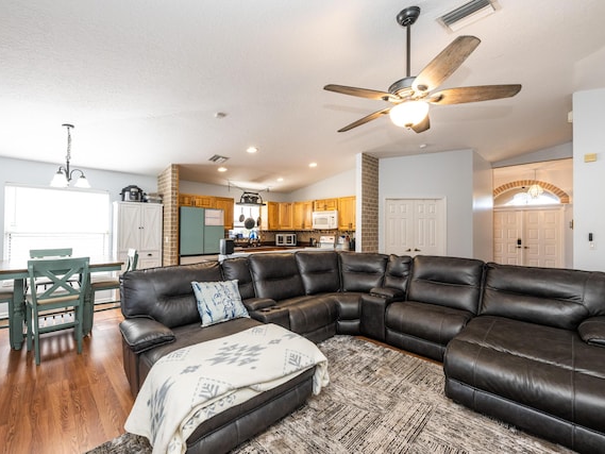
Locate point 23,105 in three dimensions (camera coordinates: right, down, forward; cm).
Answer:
(-277, -120, 266)

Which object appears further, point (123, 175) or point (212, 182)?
point (212, 182)

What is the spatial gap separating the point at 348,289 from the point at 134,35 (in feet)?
11.2

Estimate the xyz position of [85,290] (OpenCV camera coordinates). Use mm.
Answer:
(-2545, 747, 3153)

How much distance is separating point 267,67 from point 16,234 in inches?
197

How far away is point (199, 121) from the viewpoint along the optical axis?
3.41 metres

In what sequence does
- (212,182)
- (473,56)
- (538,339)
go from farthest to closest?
(212,182) → (473,56) → (538,339)

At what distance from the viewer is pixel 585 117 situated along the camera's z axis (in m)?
3.18

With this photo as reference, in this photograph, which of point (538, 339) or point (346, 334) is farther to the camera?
point (346, 334)

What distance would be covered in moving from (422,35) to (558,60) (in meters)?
1.57

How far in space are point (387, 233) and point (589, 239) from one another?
2.93 m

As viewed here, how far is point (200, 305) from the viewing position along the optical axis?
7.90ft

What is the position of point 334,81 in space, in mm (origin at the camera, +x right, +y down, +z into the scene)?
(317, -1469, 2742)

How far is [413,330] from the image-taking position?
2.74m

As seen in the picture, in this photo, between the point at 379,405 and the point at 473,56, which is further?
the point at 473,56

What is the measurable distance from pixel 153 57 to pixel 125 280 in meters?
1.83

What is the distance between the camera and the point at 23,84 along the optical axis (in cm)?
233

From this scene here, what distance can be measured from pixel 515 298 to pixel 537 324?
0.88 ft

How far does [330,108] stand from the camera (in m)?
3.38

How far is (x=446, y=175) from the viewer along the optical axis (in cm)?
526

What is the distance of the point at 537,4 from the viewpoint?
1.92 meters

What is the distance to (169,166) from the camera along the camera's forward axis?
4.97m

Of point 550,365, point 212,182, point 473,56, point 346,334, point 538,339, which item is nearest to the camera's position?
point 550,365
